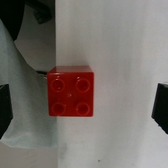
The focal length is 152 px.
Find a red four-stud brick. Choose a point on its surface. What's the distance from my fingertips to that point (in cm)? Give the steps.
Where the fingertips would meet: at (77, 95), depth ≈ 11.2 cm
Red four-stud brick: at (70, 91), depth ≈ 10.2 cm
Forward = object depth - fingertip depth = 10.2 - 11.2 = -1.0 cm
Right of the fingertips ≈ -0.6 cm
Down from the fingertips ≈ -0.3 cm
Straight-line distance = √(forward² + right² + down²) = √((-1.0)² + (-0.6)² + (-0.3)²) = 1.2 cm
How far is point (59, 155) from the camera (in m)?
0.16
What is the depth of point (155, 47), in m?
0.13
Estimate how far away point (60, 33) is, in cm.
13.0
